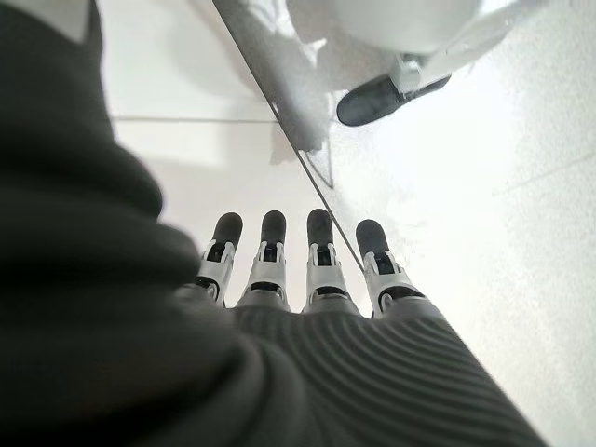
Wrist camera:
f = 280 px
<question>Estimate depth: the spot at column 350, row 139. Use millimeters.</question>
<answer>537</answer>
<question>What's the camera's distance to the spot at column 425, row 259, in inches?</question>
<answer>22.0</answer>
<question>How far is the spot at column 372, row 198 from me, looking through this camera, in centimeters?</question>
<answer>55.8</answer>
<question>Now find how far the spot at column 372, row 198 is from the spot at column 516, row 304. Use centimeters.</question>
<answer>33.1</answer>
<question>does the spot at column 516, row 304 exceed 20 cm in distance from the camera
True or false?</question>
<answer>true</answer>
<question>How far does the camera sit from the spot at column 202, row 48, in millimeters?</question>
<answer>353</answer>
